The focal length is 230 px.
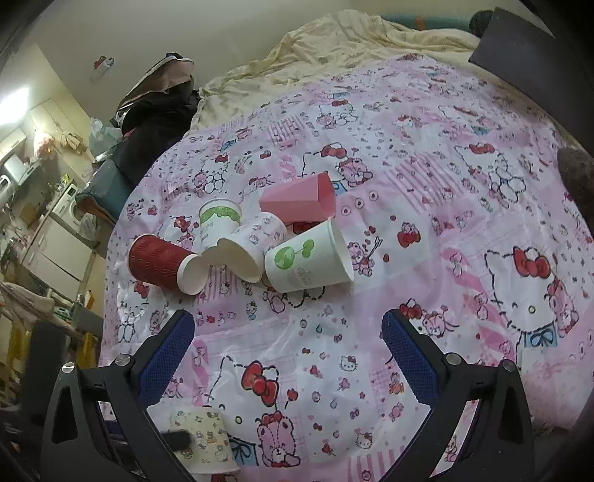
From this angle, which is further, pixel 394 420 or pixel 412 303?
pixel 412 303

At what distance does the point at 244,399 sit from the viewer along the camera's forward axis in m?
0.200

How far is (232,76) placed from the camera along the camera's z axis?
112.7 centimetres

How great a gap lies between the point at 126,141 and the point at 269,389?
913 mm

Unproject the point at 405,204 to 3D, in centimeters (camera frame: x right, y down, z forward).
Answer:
(14.8, -5.2, 25.5)

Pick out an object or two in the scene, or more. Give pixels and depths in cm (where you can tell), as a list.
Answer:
- patterned white cup (253, 245): 25.0 cm
- pink cup (299, 200): 27.9 cm
- cream blanket (334, 48)
- green-banded cup (219, 221): 31.1 cm
- red ribbed cup (163, 265): 29.1 cm

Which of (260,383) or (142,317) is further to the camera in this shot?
(142,317)

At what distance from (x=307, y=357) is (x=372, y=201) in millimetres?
212

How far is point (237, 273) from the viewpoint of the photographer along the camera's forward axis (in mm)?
296

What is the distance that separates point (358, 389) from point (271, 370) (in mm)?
93

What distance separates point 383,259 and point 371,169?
15.1cm

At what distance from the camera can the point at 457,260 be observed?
0.633 feet

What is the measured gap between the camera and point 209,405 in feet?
0.668

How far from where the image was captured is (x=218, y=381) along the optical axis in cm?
22.7

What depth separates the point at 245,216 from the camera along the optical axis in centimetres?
36.8

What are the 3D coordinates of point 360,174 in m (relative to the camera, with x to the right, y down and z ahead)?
(0.110, -0.109, 0.322)

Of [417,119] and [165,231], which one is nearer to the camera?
[417,119]

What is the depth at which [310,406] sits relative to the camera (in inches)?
6.82
